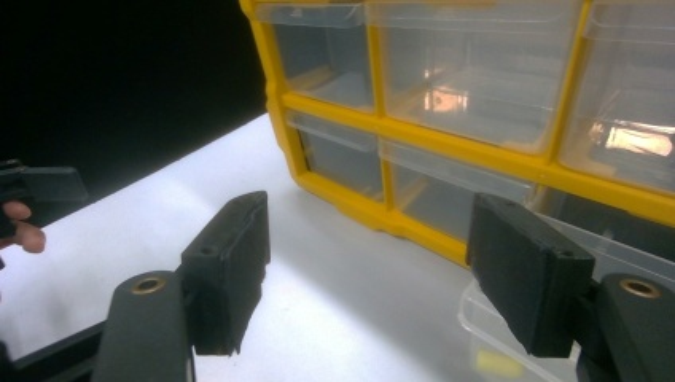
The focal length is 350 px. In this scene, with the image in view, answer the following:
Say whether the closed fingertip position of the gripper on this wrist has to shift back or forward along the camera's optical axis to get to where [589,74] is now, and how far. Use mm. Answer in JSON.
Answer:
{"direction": "forward", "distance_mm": 47}

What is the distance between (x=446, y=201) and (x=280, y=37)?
20.4 cm

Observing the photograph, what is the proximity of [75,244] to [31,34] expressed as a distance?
0.241 metres

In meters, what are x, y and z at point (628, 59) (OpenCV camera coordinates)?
(0.125, -0.056, 0.147)

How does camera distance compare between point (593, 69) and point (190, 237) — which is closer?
point (593, 69)

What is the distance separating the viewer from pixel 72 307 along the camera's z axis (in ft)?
1.068

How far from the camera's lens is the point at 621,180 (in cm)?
17.1

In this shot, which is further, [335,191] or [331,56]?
[335,191]

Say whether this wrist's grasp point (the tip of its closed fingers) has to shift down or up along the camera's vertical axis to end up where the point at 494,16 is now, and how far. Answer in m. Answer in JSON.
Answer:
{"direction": "up", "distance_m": 0.092}

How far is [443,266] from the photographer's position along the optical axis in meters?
0.295

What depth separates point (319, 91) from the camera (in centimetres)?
31.0

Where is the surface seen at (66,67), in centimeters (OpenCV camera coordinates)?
(-32.7, -14.9, 41.4)

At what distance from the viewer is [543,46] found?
0.169 metres

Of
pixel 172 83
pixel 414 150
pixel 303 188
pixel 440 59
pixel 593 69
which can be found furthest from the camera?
pixel 172 83

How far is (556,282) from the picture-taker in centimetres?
6.8

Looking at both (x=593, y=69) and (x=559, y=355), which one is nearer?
(x=559, y=355)

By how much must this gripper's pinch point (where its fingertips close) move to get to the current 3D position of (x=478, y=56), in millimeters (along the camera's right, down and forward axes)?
(71, -83, 83)

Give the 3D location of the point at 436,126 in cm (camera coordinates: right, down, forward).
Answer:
(6.9, -4.4, 23.8)

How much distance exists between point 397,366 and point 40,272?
15.24 inches

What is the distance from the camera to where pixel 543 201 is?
19.9 cm

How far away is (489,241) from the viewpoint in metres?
0.090

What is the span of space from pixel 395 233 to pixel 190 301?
10.48 inches

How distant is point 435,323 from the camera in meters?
0.256

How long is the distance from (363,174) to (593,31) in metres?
0.209

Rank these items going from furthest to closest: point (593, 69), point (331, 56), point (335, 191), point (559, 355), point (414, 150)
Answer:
point (335, 191), point (331, 56), point (414, 150), point (593, 69), point (559, 355)

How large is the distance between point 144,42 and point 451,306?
0.489 metres

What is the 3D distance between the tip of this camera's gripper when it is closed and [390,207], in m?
0.214
